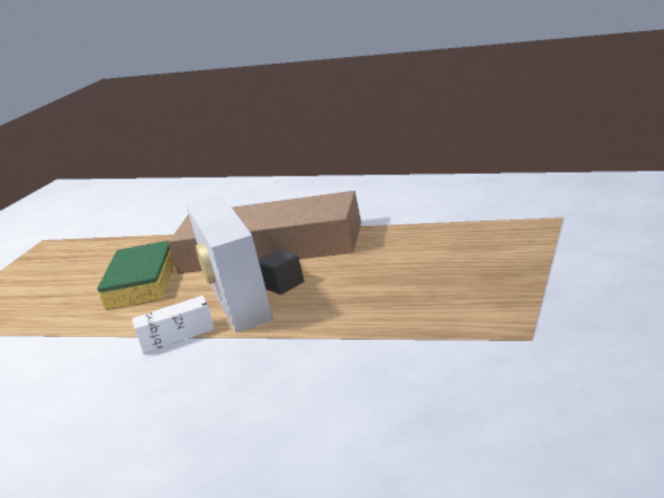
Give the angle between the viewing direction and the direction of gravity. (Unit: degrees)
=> 66 deg
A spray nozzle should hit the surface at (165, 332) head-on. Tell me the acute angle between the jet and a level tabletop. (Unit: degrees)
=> 0 deg
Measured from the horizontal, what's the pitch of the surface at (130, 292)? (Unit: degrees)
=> 89 deg
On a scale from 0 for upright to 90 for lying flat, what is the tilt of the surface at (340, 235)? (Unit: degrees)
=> 0 deg
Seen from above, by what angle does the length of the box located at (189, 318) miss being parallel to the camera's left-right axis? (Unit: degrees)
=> 19 deg
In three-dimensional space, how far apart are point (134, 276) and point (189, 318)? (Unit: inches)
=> 5.0 inches
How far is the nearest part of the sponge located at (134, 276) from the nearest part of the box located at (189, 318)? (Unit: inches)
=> 3.1 inches
